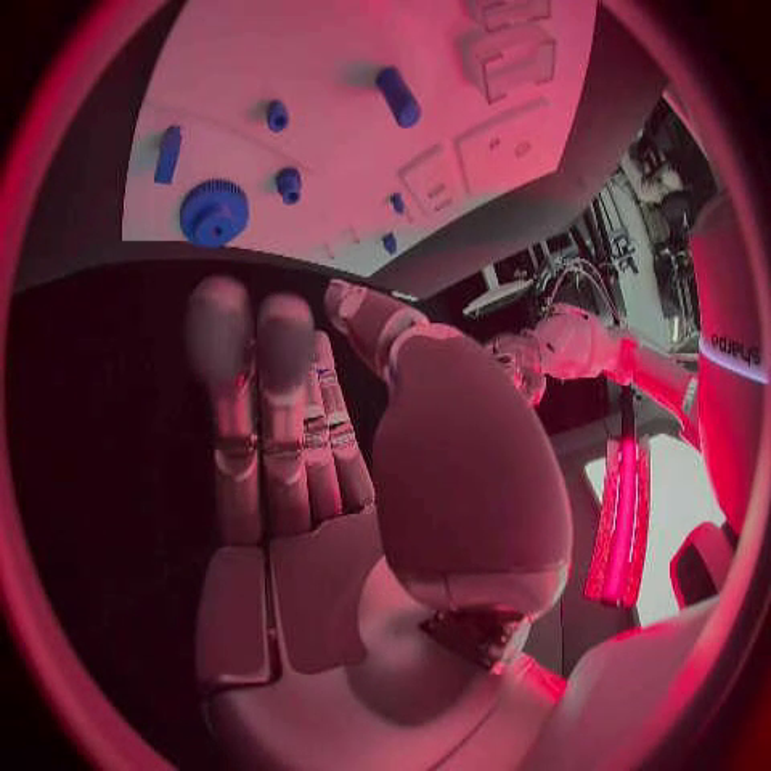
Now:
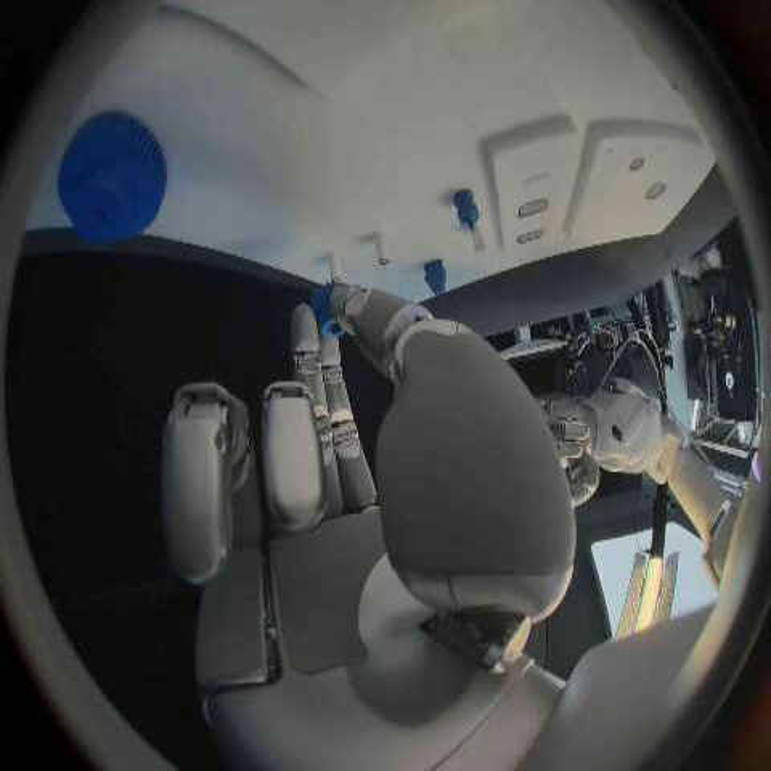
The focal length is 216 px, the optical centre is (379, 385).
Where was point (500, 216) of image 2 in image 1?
[419, 201]
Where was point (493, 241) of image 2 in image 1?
[420, 215]
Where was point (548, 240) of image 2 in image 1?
[458, 202]
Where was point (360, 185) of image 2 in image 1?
[341, 206]
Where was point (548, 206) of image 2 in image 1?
[446, 186]
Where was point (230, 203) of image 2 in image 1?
[276, 224]
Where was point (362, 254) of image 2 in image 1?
[344, 239]
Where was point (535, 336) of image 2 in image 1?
[501, 279]
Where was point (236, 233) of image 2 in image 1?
[275, 239]
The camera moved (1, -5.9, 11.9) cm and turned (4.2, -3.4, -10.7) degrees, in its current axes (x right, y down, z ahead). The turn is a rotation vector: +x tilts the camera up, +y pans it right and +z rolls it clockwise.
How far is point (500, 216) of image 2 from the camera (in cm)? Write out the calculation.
Match in image 1: (419, 201)
Lens distortion: too large to triangulate
Depth by eye ≈ 12.2 cm
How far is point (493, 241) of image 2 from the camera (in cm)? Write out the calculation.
Match in image 1: (420, 215)
Lens distortion: too large to triangulate
Depth by eye ≈ 16.0 cm
